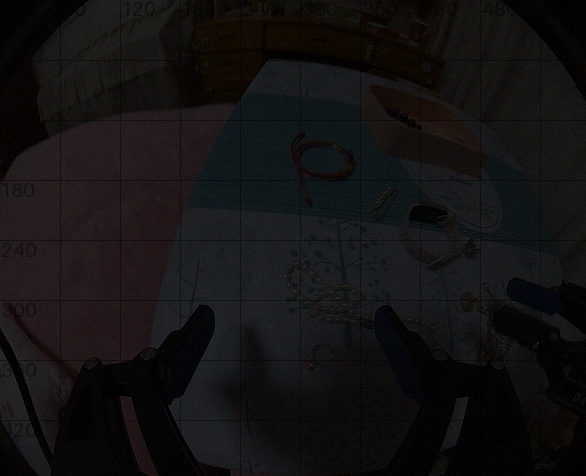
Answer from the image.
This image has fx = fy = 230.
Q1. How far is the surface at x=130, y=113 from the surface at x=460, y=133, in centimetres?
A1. ~84.5 cm.

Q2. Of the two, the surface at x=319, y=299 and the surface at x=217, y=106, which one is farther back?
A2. The surface at x=217, y=106.

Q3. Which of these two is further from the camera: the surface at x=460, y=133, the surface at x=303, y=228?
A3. The surface at x=460, y=133.

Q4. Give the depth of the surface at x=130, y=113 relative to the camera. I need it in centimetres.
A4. ~47.1 cm.

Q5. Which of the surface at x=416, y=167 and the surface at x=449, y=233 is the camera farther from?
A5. The surface at x=416, y=167.

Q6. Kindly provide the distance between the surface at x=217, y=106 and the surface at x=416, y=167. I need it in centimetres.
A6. ~50.8 cm.

